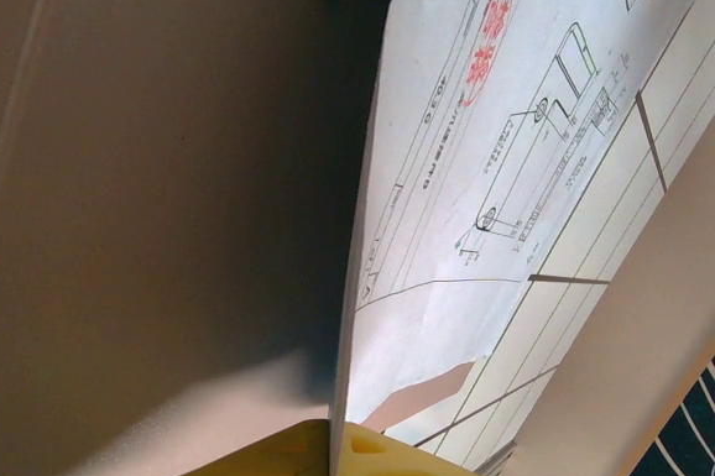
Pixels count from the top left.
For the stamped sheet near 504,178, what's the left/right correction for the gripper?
It comes to 5.8 centimeters to the right.

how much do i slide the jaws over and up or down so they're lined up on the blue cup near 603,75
I can't spot any blue cup.

